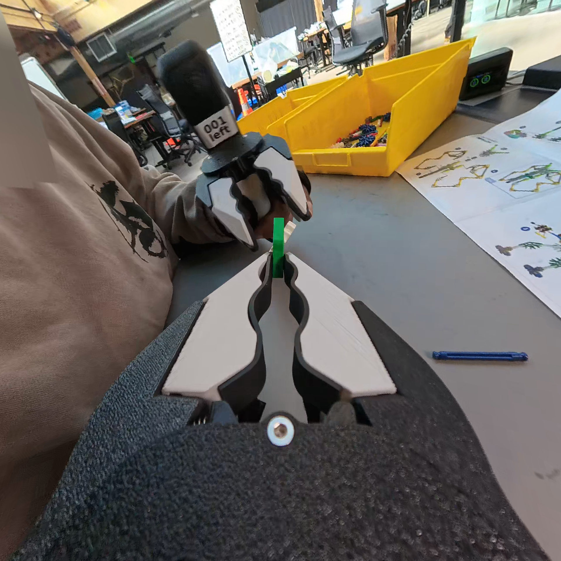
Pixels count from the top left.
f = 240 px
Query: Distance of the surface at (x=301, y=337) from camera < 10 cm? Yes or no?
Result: Yes.
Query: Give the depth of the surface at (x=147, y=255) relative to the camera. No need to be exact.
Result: About 32 cm.
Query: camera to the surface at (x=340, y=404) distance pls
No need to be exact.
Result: About 6 cm.
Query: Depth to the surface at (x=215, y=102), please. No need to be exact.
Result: About 22 cm.
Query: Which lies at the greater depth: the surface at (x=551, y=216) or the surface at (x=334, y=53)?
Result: The surface at (x=334, y=53).
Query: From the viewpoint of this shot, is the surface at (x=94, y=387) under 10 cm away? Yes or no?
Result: No.
